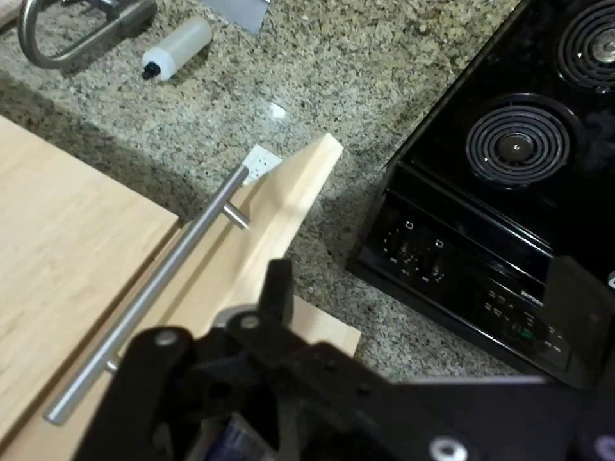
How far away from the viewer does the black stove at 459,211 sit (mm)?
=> About 1028 mm from the camera.
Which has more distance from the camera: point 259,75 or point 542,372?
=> Point 259,75 sits farther back.
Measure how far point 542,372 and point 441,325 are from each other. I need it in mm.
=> Around 221 mm, point to point.
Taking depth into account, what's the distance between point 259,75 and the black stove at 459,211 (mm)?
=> Estimated: 553 mm.
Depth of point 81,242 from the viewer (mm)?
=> The depth is 493 mm.
